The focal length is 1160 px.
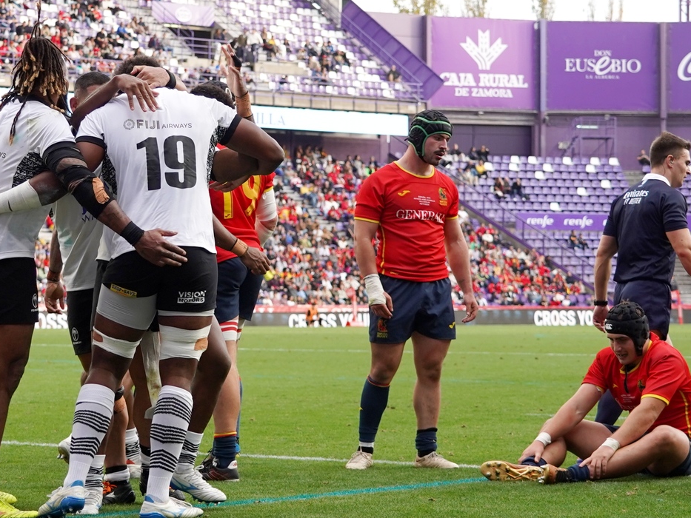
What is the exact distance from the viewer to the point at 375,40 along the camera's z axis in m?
50.6

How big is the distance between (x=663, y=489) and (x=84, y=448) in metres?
3.01

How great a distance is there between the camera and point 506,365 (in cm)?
1787

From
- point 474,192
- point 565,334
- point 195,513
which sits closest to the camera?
point 195,513

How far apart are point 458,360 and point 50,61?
1431cm

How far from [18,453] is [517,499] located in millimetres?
3655

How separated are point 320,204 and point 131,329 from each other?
37385mm

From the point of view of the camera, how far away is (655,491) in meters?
6.00

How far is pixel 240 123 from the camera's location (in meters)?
5.45

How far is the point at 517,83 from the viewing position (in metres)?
55.1

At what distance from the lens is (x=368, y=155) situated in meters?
48.8

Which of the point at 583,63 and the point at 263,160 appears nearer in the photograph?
the point at 263,160

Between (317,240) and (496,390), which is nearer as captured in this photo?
(496,390)

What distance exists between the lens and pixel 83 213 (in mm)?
5915

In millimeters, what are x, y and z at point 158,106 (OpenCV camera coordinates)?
(-834, -680, 5176)

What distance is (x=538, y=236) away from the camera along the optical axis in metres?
46.3

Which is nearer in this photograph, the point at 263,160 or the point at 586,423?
the point at 263,160

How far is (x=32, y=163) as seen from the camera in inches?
211

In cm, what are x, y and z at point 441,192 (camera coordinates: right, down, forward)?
(64, -44, 776)

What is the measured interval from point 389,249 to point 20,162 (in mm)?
2955

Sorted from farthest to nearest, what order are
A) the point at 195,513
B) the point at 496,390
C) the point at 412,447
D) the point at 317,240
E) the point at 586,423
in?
the point at 317,240
the point at 496,390
the point at 412,447
the point at 586,423
the point at 195,513

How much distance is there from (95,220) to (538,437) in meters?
2.78

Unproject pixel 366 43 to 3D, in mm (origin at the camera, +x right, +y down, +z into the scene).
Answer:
(892, -9301, 50111)
